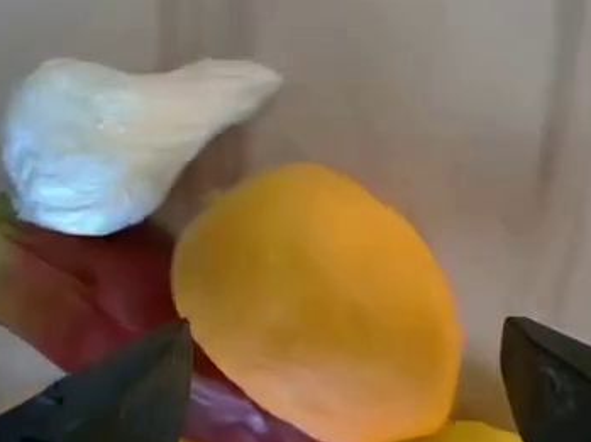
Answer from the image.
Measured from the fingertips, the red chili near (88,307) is 69 millimeters away.
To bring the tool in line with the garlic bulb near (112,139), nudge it left.
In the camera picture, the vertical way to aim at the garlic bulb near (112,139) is up.
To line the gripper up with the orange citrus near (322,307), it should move 7 millimeters left and 4 millimeters up.
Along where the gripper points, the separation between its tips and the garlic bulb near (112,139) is 25 millimeters.
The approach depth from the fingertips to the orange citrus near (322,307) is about 6 millimeters.
